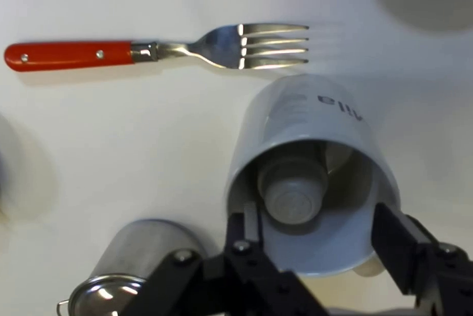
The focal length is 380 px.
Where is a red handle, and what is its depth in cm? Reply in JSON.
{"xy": [44, 55], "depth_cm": 23.6}
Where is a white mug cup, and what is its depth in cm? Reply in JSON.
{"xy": [301, 110], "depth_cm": 18.7}
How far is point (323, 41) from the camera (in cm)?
22.9
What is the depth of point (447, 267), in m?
0.115
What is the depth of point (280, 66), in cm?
23.5
